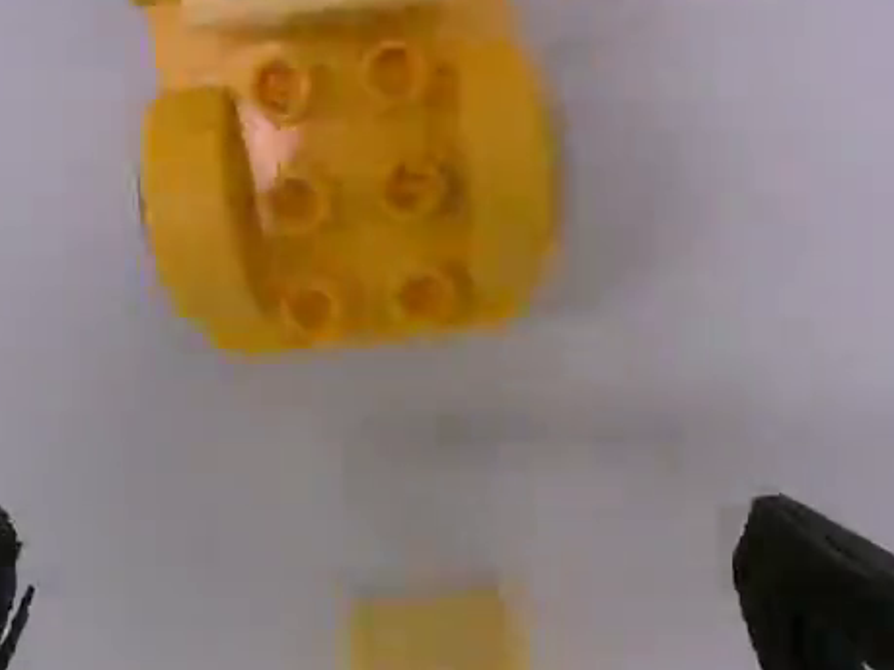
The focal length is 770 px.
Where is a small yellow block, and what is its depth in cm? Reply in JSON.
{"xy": [437, 659], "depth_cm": 13.9}
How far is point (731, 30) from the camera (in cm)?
11.9
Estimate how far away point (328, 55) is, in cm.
9.7
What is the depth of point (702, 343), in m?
0.131
